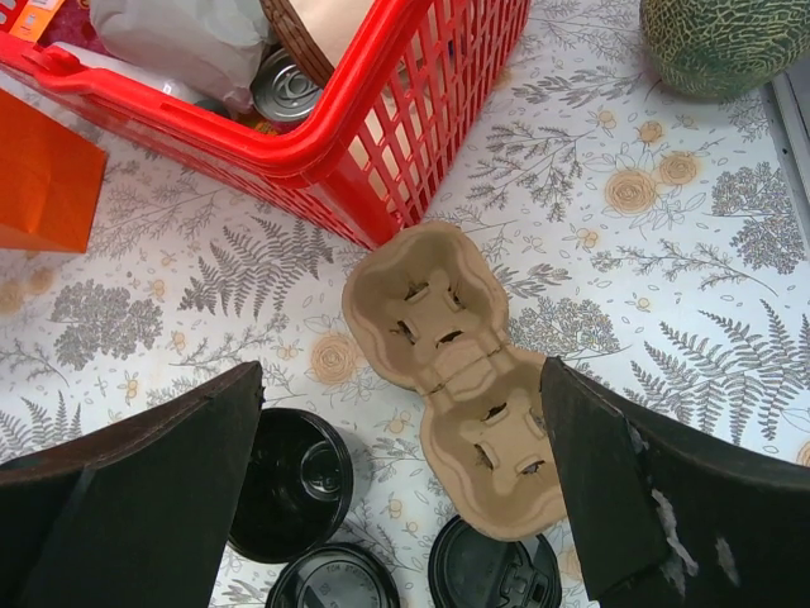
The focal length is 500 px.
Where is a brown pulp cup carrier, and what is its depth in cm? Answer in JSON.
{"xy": [425, 304], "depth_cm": 38.4}
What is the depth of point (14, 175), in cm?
42.7
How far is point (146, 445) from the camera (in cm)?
8.5
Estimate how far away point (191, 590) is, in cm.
10.1
